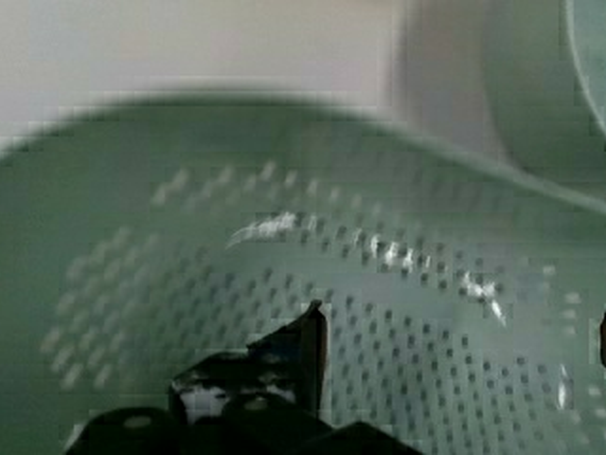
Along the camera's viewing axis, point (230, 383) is 0.112 metres out.
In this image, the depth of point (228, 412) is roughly 0.106 metres.
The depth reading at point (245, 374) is 0.116 metres.
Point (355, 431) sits 0.087 metres from the camera.
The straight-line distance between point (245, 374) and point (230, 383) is 0.005 metres.
